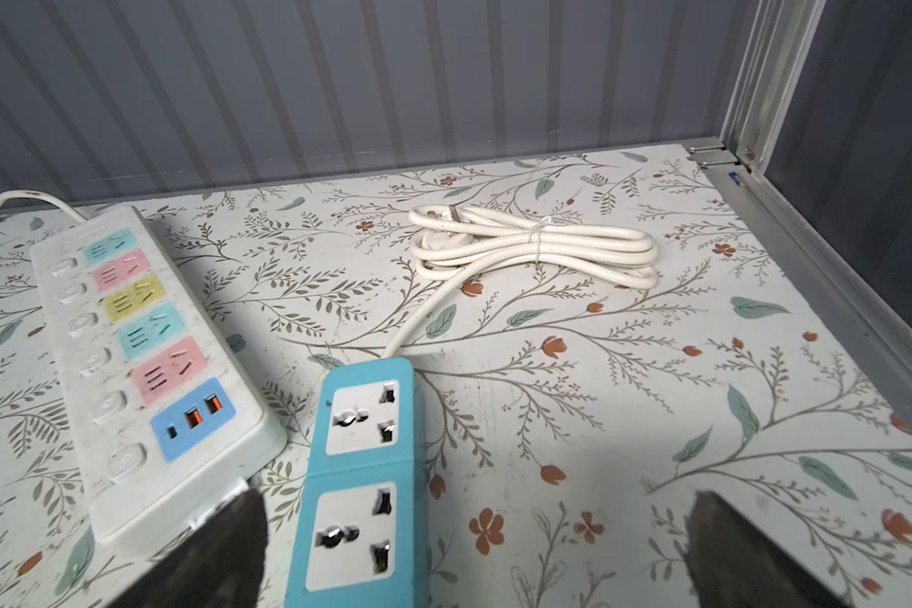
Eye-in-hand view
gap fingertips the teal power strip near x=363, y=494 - 107 mm
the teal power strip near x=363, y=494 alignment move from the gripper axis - 47 mm left, 74 mm down
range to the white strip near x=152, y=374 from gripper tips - 233 mm
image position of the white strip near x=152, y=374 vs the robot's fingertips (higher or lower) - higher
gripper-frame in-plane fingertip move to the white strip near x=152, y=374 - 181 mm left, 69 mm down
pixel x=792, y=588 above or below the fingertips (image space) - below
